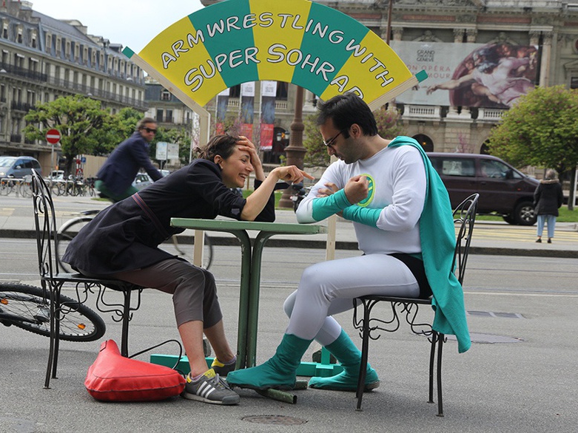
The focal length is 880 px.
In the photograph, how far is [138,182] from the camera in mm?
46173

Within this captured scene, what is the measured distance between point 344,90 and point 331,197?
1.26m

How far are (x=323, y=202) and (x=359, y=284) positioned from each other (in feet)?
1.47

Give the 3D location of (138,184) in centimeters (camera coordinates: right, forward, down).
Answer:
(-727, 4242, -155)

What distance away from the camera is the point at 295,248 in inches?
603

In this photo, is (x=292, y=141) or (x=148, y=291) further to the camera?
(x=292, y=141)

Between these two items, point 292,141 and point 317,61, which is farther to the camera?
point 292,141

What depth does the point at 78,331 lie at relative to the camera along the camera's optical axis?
537cm

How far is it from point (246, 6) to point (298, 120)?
20.7 m

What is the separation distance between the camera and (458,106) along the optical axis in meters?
64.0

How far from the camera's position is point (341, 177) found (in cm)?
443

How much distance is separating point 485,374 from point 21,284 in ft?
9.15

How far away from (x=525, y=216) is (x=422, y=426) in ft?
77.0

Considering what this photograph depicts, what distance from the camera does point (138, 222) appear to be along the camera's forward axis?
13.7 ft

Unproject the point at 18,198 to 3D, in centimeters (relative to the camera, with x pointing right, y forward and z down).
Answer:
(-985, 3205, -66)

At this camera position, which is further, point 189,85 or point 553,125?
point 553,125

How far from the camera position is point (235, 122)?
53.1 m

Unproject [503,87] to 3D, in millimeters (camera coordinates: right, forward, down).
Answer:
(15073, 61812, -9070)

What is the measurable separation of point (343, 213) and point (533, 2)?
68.5 m

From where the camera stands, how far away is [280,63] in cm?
513

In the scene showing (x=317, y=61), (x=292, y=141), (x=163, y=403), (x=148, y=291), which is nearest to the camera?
(x=163, y=403)

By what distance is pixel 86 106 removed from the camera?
232ft

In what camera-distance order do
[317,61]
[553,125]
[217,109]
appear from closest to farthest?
1. [317,61]
2. [553,125]
3. [217,109]
